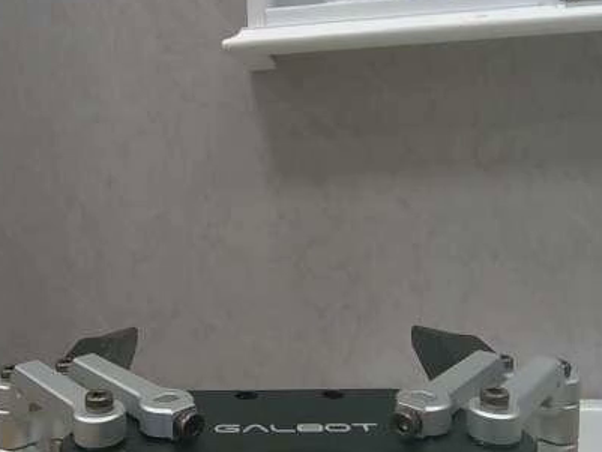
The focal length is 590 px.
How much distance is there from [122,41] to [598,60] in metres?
0.516

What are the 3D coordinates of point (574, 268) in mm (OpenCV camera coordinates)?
(284, 43, 646)

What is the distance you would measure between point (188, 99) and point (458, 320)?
0.391 meters

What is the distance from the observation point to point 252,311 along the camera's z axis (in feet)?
2.275

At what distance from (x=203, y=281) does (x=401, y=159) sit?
0.266 m

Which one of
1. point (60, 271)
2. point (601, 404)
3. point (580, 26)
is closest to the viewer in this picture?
point (580, 26)

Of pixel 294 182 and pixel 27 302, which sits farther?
pixel 27 302

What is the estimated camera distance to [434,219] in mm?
657

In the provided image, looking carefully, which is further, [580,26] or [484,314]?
[484,314]

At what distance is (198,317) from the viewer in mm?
702

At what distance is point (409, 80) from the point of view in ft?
2.109

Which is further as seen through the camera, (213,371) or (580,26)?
(213,371)

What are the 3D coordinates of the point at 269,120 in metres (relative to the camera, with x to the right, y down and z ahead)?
(-0.036, -0.119, 0.665)

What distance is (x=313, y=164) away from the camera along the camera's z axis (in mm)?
666

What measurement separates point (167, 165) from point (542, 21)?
0.414 meters

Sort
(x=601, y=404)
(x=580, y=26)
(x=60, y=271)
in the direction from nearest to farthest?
(x=580, y=26) → (x=601, y=404) → (x=60, y=271)

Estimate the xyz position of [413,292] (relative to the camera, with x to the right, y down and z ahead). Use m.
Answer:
(0.122, 0.072, 0.668)

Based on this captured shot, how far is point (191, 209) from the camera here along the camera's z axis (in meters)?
0.688

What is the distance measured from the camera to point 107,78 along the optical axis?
0.682 meters

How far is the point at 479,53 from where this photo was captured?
2.070 ft

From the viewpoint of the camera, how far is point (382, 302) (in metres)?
0.675

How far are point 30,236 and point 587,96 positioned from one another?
0.653 meters

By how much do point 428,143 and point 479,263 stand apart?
140 millimetres
